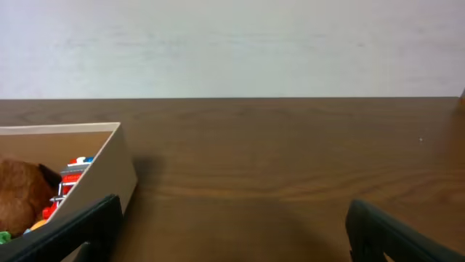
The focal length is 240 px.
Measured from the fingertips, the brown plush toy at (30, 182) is 283 millimeters away.
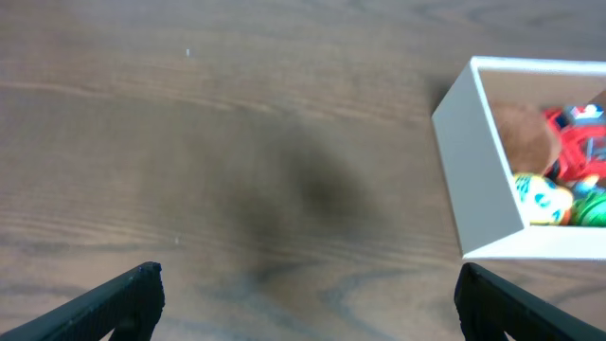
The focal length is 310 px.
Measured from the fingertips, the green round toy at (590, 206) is 332 millimeters away.
